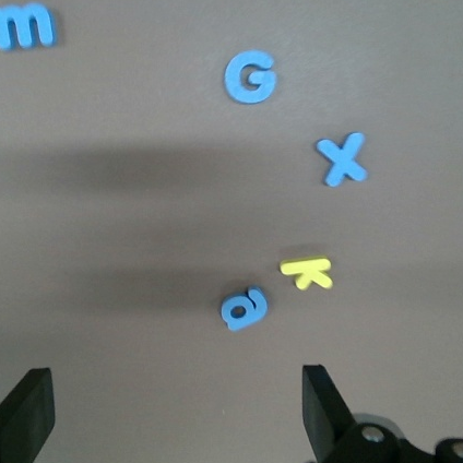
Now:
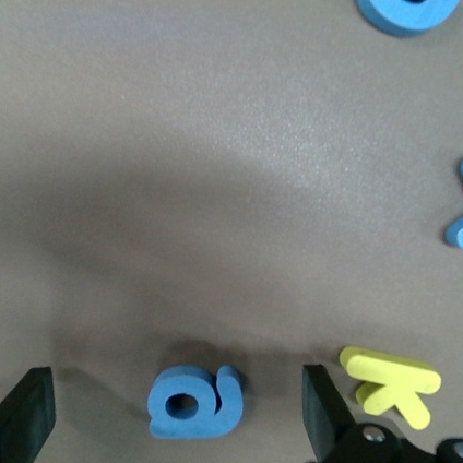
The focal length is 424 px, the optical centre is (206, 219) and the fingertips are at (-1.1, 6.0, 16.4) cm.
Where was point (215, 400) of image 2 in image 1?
[251, 303]
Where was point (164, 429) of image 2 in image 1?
[234, 325]
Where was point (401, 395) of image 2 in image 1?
[312, 275]
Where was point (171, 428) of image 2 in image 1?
[238, 323]
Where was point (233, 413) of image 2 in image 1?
[262, 306]
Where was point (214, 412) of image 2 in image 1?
[254, 309]
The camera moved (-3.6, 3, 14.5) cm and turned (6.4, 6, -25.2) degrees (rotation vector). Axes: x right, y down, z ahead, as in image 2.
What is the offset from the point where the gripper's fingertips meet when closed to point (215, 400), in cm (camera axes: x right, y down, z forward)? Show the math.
In image 1: (251, 303)
Lens distortion: small
With the camera's turn undone = (251, 303) rotated by (-6.4, -6, 25.2) degrees = (157, 354)
Parallax in x = 157 - 215 = -58 px
Pixels from centre = 157 - 206 = -49 px
Depth = (focal length * move right - pixels from centre * move ahead) / parallax = (424 * (-3.6) - (-49) * 14.5) / (-58) = (-1526.4 - (-710.5)) / (-58) = -815.9 / (-58) = 14.1 cm
Right of the camera = (x - centre x) * depth / focal length = (215 - 206) * 14.1 / 424 = 0.3 cm
Down from the camera = (y - centre y) * depth / focal length = (400 - 219) * 14.1 / 424 = 6.0 cm
From the fingertips = (right, down, depth) - fingertips = (0.3, 6.0, 14.1) - (-1.1, 6.0, 16.4) = (1.4, 0.0, -2.3) cm
Between the fingers? yes
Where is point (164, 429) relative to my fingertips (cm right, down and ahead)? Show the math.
In image 1: (234, 325)
Lens distortion: small
With the camera's turn undone = (234, 325) rotated by (-6.4, -6, 25.2) degrees = (131, 368)
Parallax in y = 368 - 429 = -61 px
Pixels from centre = 368 - 219 = 149 px
Depth = (focal length * move down - pixels from centre * move ahead) / parallax = (424 * 3 - 149 * 14.5) / (-61) = (1272 - 2160.5) / (-61) = -888.5 / (-61) = 14.6 cm
Right of the camera = (x - centre x) * depth / focal length = (164 - 206) * 14.6 / 424 = -1.4 cm
Down from the camera = (y - centre y) * depth / focal length = (429 - 219) * 14.6 / 424 = 7.2 cm
From the fingertips = (right, down, depth) - fingertips = (-1.4, 7.2, 14.6) - (-1.1, 6.0, 16.4) = (-0.3, 1.2, -1.8) cm
Between the fingers? maybe
